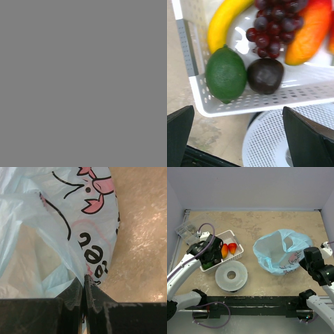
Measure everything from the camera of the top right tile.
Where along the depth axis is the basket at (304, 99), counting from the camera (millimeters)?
217 millimeters

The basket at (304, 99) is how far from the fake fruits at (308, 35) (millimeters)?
94 millimeters

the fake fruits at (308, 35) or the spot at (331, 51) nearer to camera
The fake fruits at (308, 35)

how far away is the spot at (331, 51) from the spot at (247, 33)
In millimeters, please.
148 millimeters

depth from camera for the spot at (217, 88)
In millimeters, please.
220 millimeters

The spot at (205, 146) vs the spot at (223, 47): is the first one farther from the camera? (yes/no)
Yes

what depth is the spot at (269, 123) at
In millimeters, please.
235 millimeters

